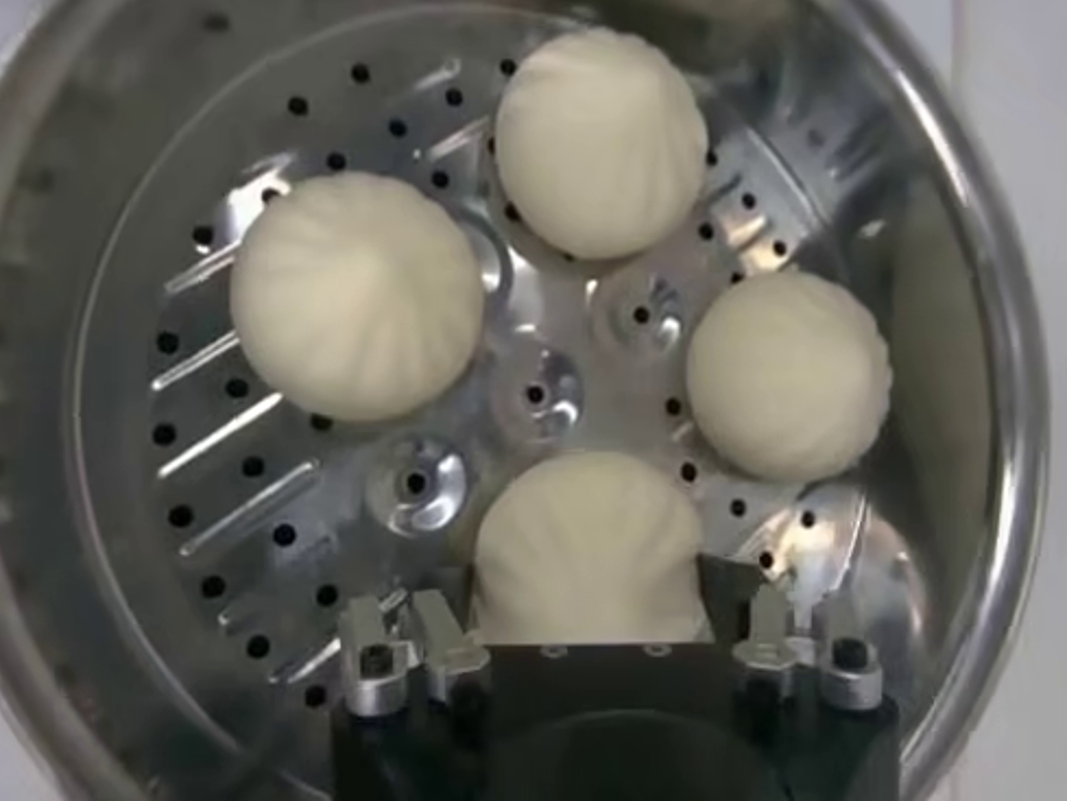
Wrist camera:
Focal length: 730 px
For my lab report, what is the width of the cream-white baozi at (358, 276)?
A: 29.5 cm
B: 14.3 cm
C: 7.0 cm
C
How far back from the lens is the cream-white baozi at (358, 276)?
A: 10.0 cm
B: 18.9 cm
C: 68.3 cm
D: 36.0 cm
B
